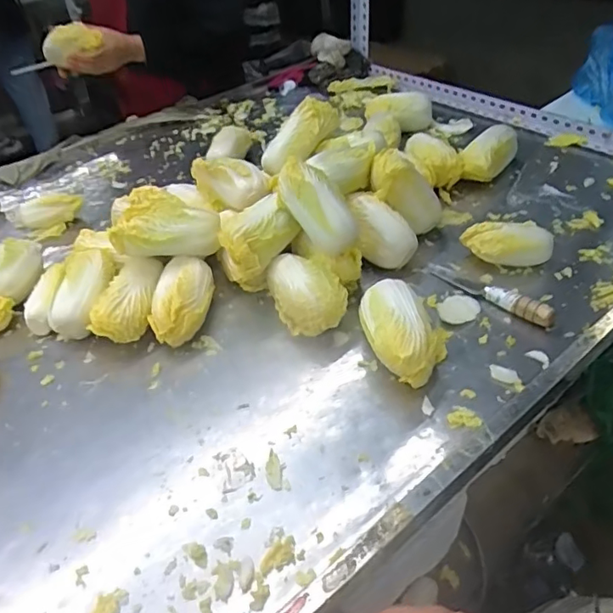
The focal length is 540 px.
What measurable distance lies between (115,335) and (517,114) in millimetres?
913

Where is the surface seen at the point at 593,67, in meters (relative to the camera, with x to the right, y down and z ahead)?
(0.597, -0.496, 1.117)

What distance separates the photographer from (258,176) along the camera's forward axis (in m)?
0.867

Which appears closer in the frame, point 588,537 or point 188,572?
point 188,572

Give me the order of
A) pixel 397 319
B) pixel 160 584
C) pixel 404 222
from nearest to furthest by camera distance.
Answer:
pixel 160 584 < pixel 397 319 < pixel 404 222

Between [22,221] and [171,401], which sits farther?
[22,221]

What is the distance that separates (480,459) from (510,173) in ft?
1.919

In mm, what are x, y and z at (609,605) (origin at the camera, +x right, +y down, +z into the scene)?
(486, 480, 863)

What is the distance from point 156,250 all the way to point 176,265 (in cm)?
3.5

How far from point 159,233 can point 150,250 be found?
3.1 cm

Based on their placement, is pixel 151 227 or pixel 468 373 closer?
pixel 468 373

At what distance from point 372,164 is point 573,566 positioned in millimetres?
1021

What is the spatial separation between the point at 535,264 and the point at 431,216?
0.160 meters

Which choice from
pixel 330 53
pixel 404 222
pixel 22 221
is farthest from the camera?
pixel 330 53

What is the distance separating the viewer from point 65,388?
68.3 centimetres

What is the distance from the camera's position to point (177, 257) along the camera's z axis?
2.465ft

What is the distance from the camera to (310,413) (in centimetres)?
61.2

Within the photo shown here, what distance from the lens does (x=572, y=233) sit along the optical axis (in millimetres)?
814

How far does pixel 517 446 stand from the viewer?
3.873ft

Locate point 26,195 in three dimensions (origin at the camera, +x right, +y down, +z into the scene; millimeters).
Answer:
(-565, -224, 1086)

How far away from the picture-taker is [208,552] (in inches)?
19.71

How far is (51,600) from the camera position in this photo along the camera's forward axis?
477 millimetres

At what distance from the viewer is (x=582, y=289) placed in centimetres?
71.5
